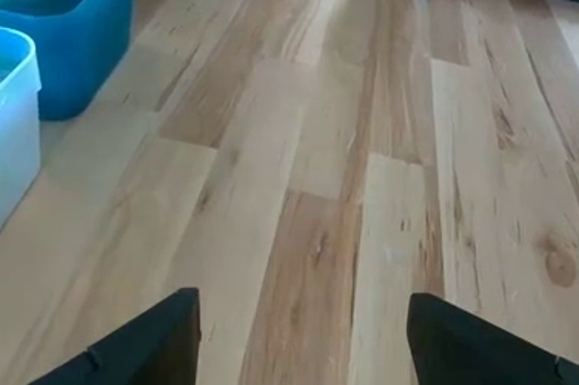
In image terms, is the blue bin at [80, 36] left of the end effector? Yes
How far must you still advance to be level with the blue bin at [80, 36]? 0.184 m
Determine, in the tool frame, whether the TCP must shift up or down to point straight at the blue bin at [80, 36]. Up
